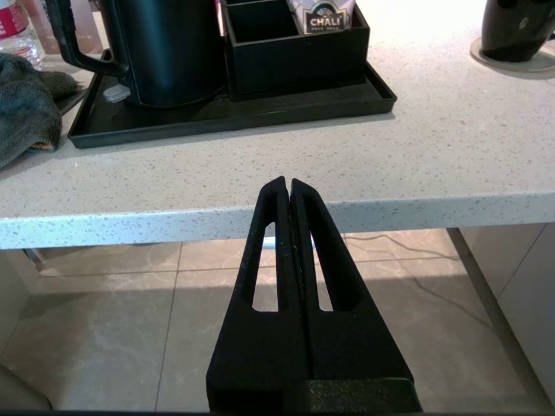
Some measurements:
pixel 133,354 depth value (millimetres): 1172
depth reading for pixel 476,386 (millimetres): 1070
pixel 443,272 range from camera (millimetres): 1339
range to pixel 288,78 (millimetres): 467
